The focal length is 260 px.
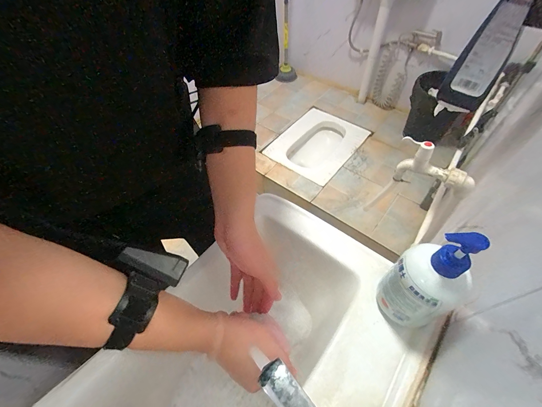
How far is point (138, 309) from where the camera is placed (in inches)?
10.24

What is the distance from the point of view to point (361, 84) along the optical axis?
61.98 inches

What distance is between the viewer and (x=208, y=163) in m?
0.355

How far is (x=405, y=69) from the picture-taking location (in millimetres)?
1407

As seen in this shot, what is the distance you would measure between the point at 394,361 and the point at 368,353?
3.2 cm

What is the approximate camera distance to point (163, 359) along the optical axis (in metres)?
0.425

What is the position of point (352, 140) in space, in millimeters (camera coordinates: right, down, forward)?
(462, -360, 1484)

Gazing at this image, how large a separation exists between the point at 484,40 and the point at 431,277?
51.5 cm

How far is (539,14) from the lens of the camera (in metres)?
0.460

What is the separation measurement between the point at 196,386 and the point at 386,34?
5.603 ft

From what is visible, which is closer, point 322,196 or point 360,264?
point 360,264

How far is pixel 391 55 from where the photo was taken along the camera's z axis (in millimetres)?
1416

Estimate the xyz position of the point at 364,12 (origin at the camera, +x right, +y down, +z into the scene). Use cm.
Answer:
(47.7, -97.5, 132.9)

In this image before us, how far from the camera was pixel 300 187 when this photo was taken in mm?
1285

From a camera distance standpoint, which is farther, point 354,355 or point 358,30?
point 358,30

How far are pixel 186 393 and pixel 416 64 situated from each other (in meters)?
1.651

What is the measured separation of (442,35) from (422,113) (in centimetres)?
34.4

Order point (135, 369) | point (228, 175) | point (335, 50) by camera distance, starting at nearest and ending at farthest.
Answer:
1. point (228, 175)
2. point (135, 369)
3. point (335, 50)

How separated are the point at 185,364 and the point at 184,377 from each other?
1.9 cm

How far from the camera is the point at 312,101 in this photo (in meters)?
1.650

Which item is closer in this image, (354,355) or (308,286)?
(354,355)

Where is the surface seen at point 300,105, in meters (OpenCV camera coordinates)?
(0.188, -0.615, 1.636)

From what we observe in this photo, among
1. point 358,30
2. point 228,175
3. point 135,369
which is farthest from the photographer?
point 358,30
